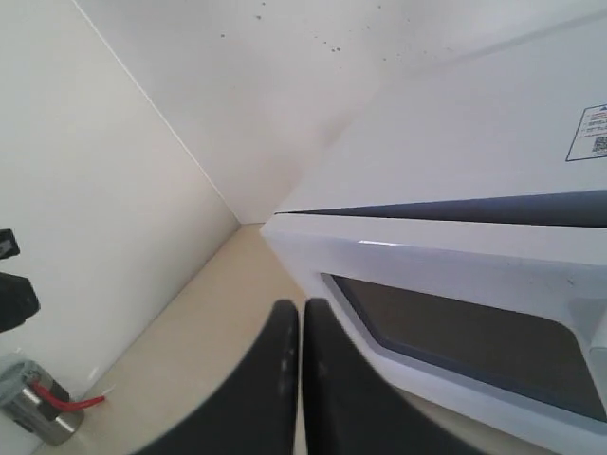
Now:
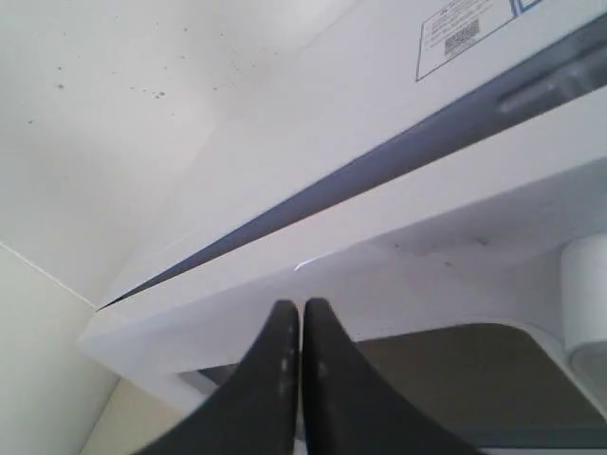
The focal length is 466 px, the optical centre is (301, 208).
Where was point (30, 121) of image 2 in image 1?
[223, 36]
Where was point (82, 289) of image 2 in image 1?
[211, 174]
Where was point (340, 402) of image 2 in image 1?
on the gripper
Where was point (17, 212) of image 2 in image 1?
[184, 100]
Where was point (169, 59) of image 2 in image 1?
[356, 25]
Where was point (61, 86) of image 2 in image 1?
[259, 17]
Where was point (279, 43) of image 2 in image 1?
[454, 41]
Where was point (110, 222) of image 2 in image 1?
[254, 132]
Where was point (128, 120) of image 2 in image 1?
[302, 61]
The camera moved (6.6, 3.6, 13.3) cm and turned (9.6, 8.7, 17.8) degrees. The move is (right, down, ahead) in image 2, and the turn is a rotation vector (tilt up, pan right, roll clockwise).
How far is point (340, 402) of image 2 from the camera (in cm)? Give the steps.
Match in image 1: it moves with the camera, so can't triangulate
Depth ≈ 7.2 cm
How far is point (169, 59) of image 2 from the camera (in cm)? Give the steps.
Match in image 1: (356, 25)
Lens distortion: small
Without the rotation = (356, 25) rotated by (-9.6, -8.7, -17.8) degrees = (241, 112)
Parallax in x = 241 − 169 = 72 px
Pixels from centre = 241 − 301 = -60 px
Depth = (focal length × move right − pixels from centre × move ahead) / parallax = (466 × 6.6 − (-60) × 13.3) / 72 = (3075.6 − (-798)) / 72 = 3873.6 / 72 = 53.8 cm
